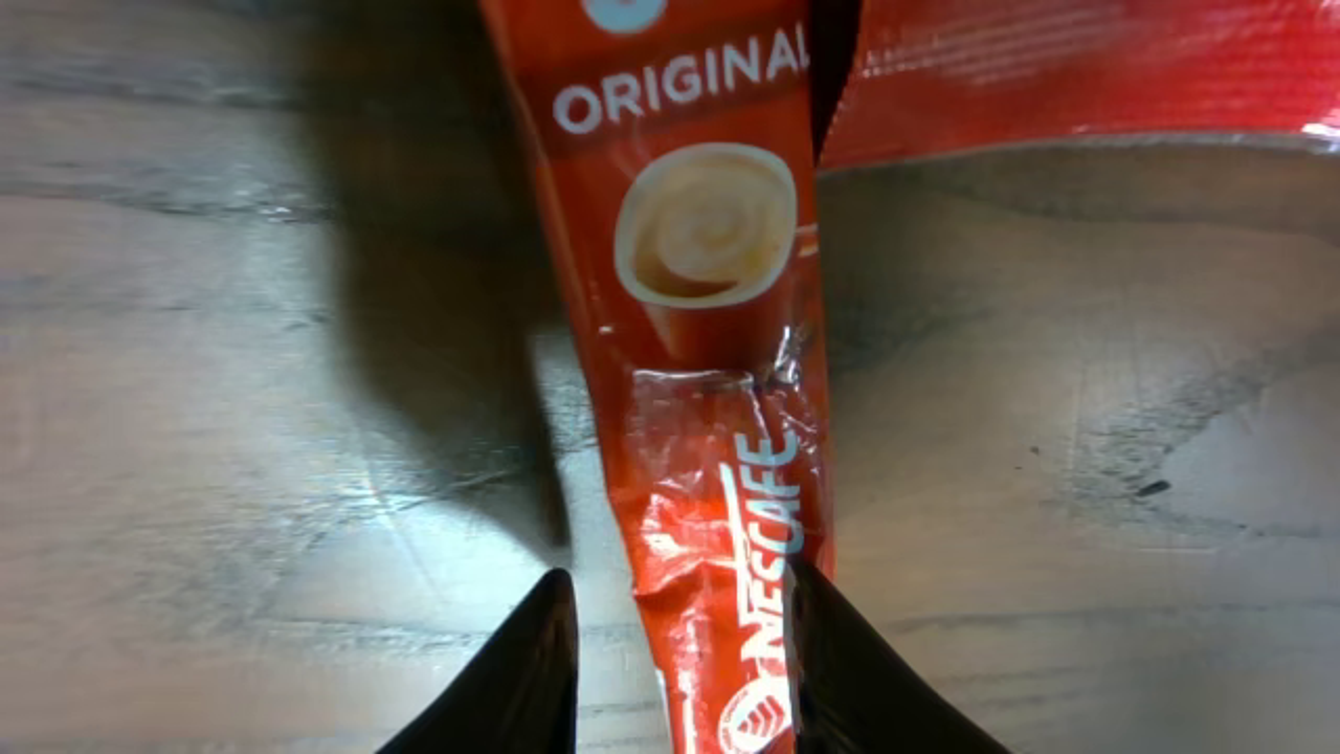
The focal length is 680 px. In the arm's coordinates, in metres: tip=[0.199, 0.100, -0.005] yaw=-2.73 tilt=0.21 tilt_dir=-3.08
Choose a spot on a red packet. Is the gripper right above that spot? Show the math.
Red packet: pixel (658, 82)
Where the gripper would land: (662, 623)
Gap right in the image ≈ -0.001 m
Gap up in the image ≈ 0.069 m
Image right, in the arm's axes = (cos(yaw), sin(yaw)) = (cos(-2.73), sin(-2.73)) = (-0.916, -0.400)
Image up, in the arm's axes = (-sin(yaw), cos(yaw)) = (0.400, -0.916)
Move = gap right × image right + gap up × image up = -0.001 × (-0.916, -0.400) + 0.069 × (0.400, -0.916) = (0.029, -0.063) m
Target = tip + move = (0.199, 0.100) + (0.029, -0.063) = (0.228, 0.037) m
Distance to move = √(0.029² + (-0.063)²) = 0.069 m
Lined up (within 0.02 m)? 0.069 ≥ 0.02, so no
